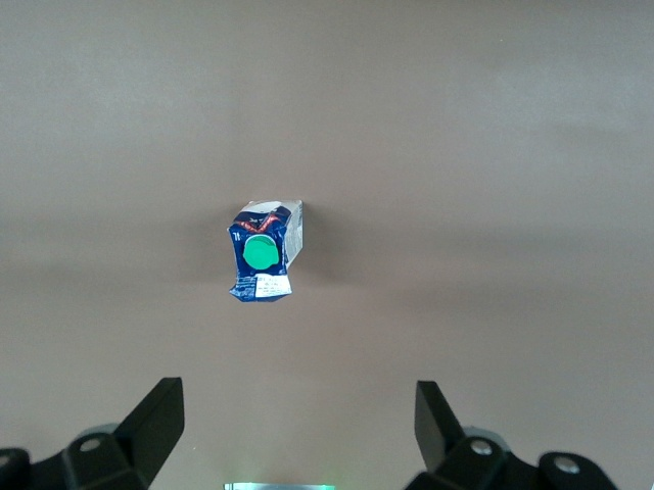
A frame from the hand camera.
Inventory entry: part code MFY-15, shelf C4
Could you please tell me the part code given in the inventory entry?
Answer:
MFY-15
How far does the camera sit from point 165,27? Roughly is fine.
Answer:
502 millimetres
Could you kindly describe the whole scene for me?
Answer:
A small, mostly blue package with a green circle and white areas sits on a plain greyish-beige surface. Two black gripper fingers reach in from the lower left and lower right corners. A thin, pale, shiny strip is partly visible at the bottom edge.
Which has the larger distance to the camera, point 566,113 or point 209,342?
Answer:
Point 209,342
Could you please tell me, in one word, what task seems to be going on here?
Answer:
Grasping
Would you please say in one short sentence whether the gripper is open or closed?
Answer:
The gripper is open.
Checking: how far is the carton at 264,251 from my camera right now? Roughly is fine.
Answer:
381 millimetres
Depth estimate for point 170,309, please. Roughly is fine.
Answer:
601 millimetres
